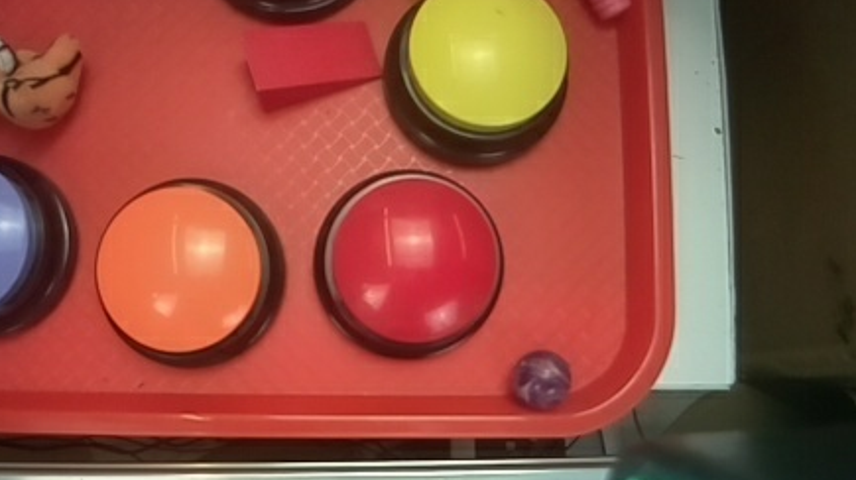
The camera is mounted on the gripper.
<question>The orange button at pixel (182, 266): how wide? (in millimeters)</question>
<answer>77 millimeters</answer>
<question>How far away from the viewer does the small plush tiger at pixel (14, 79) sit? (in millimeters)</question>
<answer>276 millimeters</answer>
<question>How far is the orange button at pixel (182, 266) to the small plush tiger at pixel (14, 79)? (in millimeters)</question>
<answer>114 millimeters</answer>
